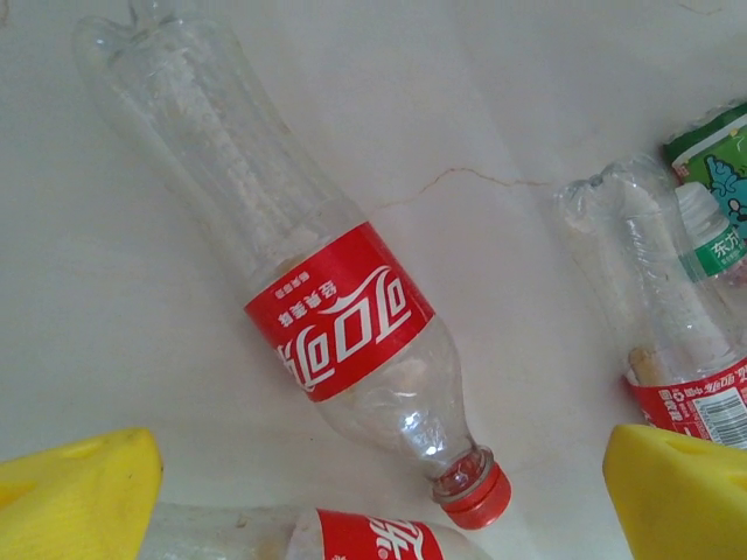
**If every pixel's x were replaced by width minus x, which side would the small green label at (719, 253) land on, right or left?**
left

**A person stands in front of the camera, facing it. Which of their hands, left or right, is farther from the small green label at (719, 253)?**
right

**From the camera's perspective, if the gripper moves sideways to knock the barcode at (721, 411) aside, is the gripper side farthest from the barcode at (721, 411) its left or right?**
left

